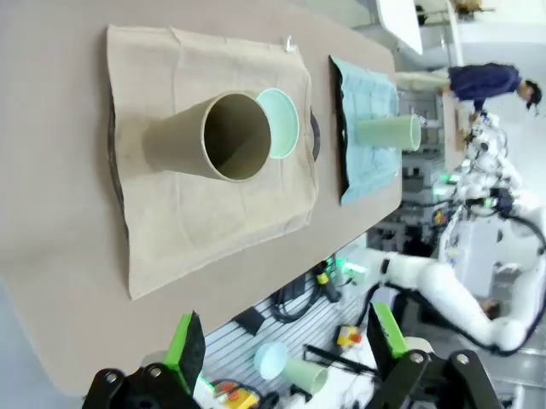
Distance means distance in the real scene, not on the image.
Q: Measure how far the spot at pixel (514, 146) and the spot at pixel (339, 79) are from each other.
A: 431.3 centimetres.
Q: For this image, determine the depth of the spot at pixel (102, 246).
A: 34.9 centimetres.
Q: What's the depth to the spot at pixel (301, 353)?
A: 97.5 centimetres.
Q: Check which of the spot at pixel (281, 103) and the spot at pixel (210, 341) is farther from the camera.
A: The spot at pixel (210, 341).
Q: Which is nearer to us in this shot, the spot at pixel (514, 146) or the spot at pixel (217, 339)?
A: The spot at pixel (217, 339).
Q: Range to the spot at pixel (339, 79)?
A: 71.6 centimetres.
